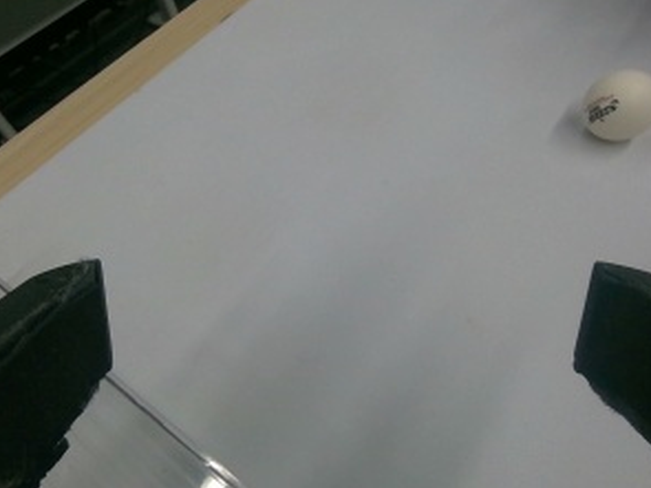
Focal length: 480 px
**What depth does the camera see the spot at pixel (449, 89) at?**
35.6cm

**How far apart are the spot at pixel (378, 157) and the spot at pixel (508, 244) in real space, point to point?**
10.4cm

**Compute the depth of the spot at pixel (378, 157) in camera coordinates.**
32.5cm

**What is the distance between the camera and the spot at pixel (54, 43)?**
189.1cm

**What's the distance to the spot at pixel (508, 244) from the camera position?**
26.9cm

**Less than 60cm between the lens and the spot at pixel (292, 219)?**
yes

